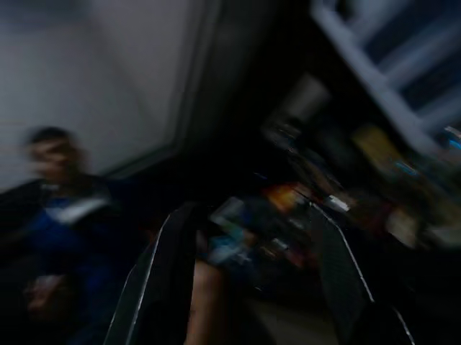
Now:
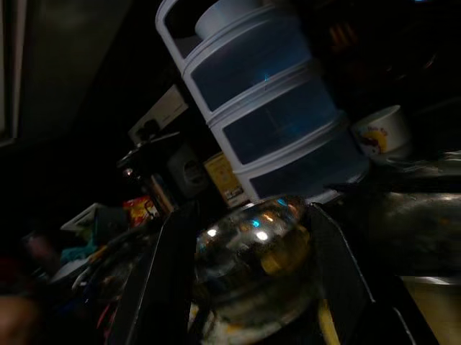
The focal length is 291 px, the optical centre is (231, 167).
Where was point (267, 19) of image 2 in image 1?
out of view
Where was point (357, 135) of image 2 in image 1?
out of view
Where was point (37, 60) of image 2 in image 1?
[197, 83]
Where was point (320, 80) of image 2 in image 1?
out of view
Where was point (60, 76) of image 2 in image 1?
[209, 95]
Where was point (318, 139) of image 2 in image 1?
out of view
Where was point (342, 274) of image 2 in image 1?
on the gripper
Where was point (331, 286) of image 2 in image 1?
on the gripper
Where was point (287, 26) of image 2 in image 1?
out of view
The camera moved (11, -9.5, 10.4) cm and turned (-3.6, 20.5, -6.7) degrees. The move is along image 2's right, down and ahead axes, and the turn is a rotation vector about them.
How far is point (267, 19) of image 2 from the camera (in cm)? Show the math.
Match in image 1: out of view, so can't triangulate
Estimated depth ≈ 48.4 cm
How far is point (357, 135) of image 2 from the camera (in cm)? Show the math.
Match in image 1: out of view, so can't triangulate
Estimated depth ≈ 51.1 cm
